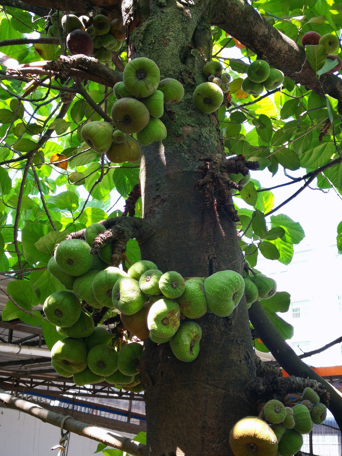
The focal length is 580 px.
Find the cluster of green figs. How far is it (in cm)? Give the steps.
Location: (134, 112)
Endpoints: (106, 155), (159, 71)
Apparent size = √((159 - 106)² + (155 - 71)²) = 99 px
Real size ≈ 11.2 cm
Distance from the camera = focal length · real size / apparent size = 580 · 11.2 / 99 = 65.6 cm
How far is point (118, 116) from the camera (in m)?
0.64
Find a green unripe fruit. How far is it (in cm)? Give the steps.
Location: (224, 292)
Endpoints: (216, 314), (230, 271)
Apparent size = √((230 - 216)² + (314 - 271)²) = 45 px
Real size ≈ 4.5 cm
Distance from the camera = focal length · real size / apparent size = 580 · 4.5 / 45 = 58.0 cm
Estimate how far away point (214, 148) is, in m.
0.69
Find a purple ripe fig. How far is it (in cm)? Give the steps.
Location: (79, 42)
Endpoints: (68, 34), (92, 51)
Apparent size = √((92 - 68)² + (51 - 34)²) = 29 px
Real size ≈ 4.3 cm
Distance from the camera = focal length · real size / apparent size = 580 · 4.3 / 29 = 86.0 cm
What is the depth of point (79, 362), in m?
0.65
